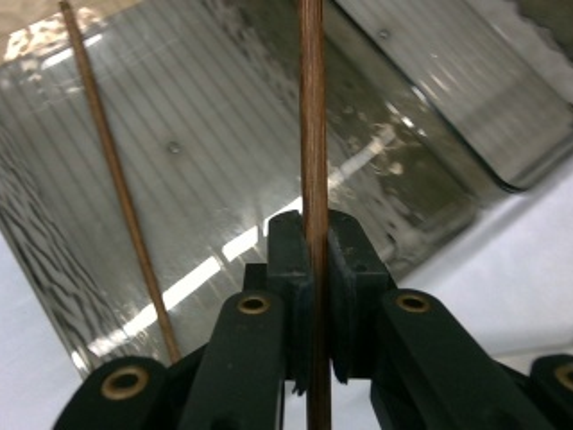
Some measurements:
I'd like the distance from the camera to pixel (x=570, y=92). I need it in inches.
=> 10.8 inches.
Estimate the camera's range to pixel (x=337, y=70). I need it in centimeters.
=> 26.0 centimeters.
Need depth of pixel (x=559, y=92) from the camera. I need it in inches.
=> 10.7 inches.
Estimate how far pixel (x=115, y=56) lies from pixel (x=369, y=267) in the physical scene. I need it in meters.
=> 0.237 meters.
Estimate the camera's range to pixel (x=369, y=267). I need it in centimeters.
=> 7.9 centimeters.
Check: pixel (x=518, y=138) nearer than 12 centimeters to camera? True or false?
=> False.
